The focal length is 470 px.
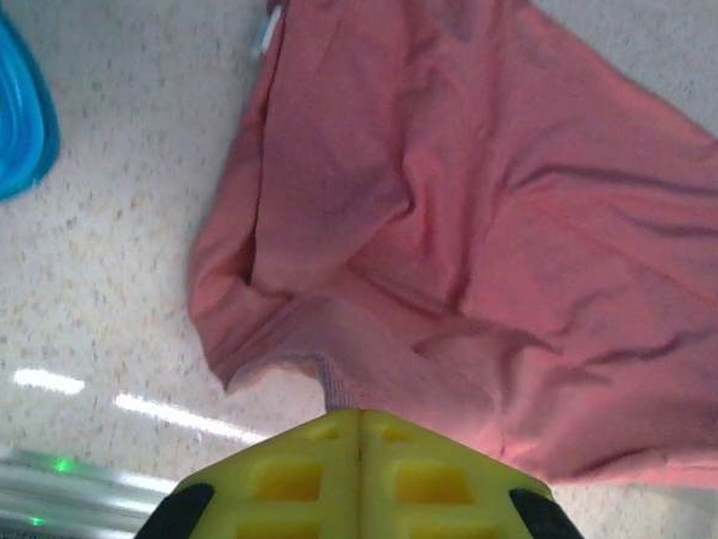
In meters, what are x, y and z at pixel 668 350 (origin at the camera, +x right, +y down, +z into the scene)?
(0.289, 0.076, 0.440)

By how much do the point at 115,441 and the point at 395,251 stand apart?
218 mm

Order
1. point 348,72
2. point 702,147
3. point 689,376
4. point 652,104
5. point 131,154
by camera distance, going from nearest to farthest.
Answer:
point 131,154 → point 348,72 → point 652,104 → point 702,147 → point 689,376

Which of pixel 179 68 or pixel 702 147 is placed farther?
pixel 702 147

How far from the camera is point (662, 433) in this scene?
442 mm

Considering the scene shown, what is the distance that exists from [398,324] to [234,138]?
0.551ft

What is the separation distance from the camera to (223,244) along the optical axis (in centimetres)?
28.1

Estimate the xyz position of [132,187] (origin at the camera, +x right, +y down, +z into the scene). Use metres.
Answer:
(-0.135, -0.049, 0.277)

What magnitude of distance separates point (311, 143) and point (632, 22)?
0.968 feet

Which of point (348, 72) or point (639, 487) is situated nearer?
point (348, 72)

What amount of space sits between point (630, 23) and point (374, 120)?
24.4cm

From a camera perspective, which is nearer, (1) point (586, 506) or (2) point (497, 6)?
(2) point (497, 6)

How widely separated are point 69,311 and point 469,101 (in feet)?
0.970

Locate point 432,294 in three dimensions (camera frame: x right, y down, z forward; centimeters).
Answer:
(5.3, 1.8, 34.0)

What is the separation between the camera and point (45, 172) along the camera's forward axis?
18.4cm

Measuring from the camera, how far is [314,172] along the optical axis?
29.8cm

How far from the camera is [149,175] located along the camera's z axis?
10.98 inches

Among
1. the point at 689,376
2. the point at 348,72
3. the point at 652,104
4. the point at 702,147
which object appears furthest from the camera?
the point at 689,376

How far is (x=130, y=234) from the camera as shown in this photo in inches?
11.01

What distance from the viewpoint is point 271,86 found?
0.284 m

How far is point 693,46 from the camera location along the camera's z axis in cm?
40.8

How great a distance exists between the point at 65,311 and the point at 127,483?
4.67 inches

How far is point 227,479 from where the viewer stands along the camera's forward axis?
65mm
